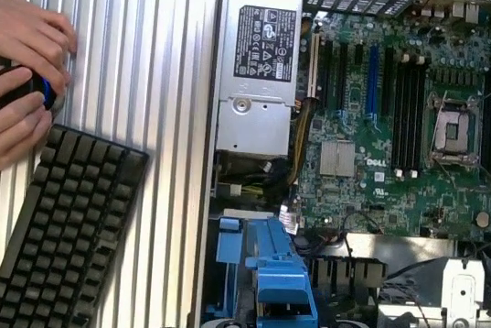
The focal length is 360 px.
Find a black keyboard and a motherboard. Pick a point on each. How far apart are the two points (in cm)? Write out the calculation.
Black keyboard: at (39, 309), depth ≈ 42.6 cm
Motherboard: at (410, 156), depth ≈ 47.1 cm
Difference in the image plane ≈ 49.7 cm
Depth difference = 47.1 - 42.6 = 4.5 cm
Total distance = √(difference in the image plane² + depth difference²) = √(49.7² + 4.5²) = 49.9 cm
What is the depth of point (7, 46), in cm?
42.1
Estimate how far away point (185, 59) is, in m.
0.48
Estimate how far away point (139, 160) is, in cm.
44.6
